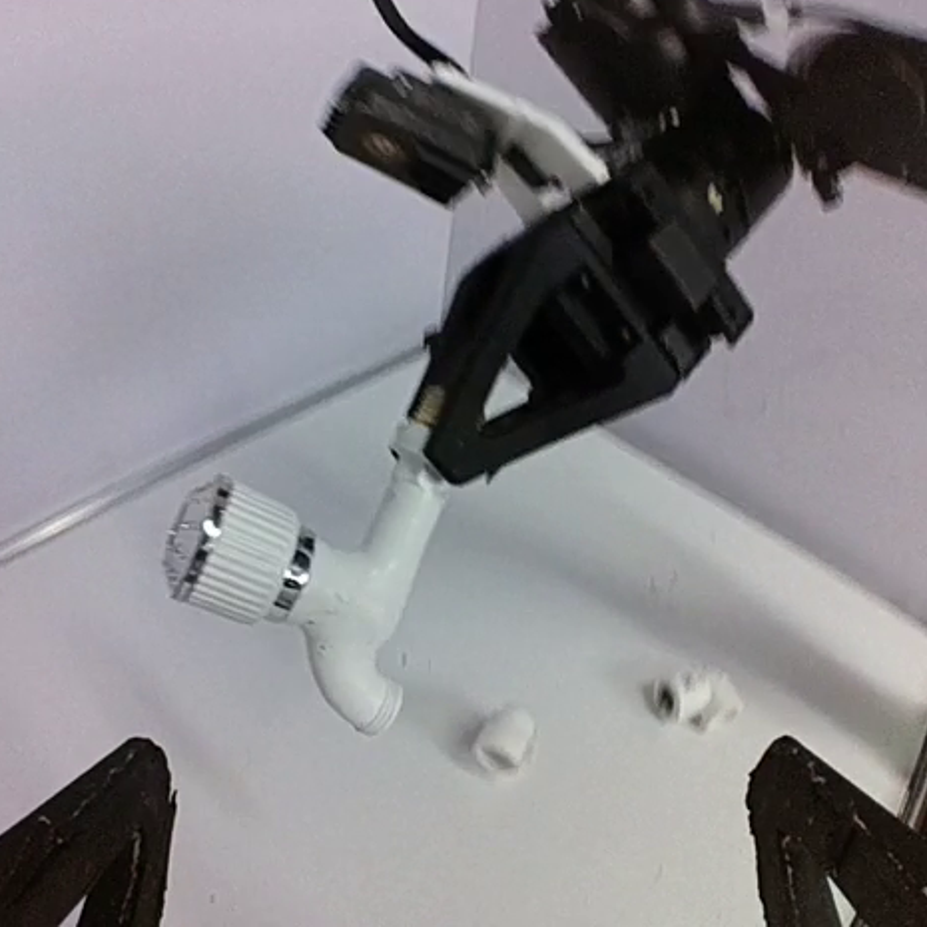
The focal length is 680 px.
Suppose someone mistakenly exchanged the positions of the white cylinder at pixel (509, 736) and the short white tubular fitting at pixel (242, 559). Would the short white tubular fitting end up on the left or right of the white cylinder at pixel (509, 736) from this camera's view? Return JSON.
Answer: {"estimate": "right"}
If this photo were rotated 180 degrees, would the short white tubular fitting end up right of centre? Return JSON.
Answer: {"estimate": "yes"}
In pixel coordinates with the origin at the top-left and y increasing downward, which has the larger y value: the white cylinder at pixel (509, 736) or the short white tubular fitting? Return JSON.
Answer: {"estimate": "the white cylinder"}
